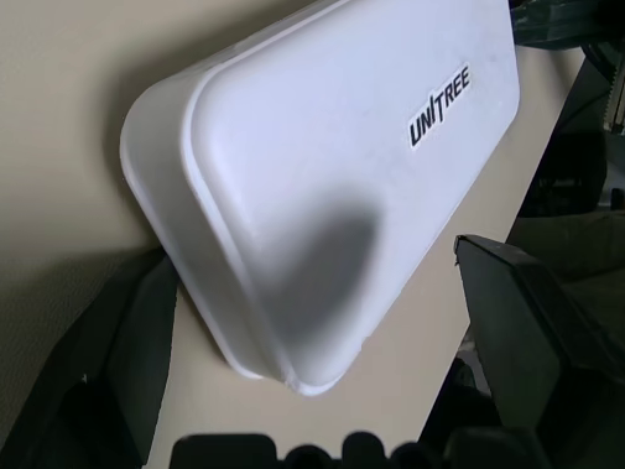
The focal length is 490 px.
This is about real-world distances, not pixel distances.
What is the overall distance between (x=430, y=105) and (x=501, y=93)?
72 millimetres

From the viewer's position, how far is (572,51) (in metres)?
0.416

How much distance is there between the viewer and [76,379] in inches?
2.97

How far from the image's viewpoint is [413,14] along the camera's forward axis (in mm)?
153

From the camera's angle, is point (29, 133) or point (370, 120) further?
point (370, 120)

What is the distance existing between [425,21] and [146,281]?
0.120 metres

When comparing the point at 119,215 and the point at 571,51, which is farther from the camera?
the point at 571,51

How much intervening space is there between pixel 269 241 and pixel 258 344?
0.093 ft

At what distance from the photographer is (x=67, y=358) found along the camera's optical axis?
0.079 metres

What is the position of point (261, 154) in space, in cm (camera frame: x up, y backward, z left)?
(1.7, -10.4, 1.1)

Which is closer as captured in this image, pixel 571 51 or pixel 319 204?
pixel 319 204

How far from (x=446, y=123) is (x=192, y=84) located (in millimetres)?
106

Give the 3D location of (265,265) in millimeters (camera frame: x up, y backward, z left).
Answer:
(-7, -107, 10)

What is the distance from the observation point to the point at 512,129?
317 mm

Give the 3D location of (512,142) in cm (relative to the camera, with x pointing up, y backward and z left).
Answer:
(5.8, -31.9, -12.7)

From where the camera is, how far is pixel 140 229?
0.121 metres

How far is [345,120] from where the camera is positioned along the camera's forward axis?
126mm

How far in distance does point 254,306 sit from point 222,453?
0.047 meters

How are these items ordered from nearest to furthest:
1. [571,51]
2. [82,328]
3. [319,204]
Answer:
[82,328] → [319,204] → [571,51]

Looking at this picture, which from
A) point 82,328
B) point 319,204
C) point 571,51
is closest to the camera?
point 82,328

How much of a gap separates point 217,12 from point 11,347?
99 millimetres

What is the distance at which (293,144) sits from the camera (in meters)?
0.112

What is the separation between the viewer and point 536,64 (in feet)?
1.127
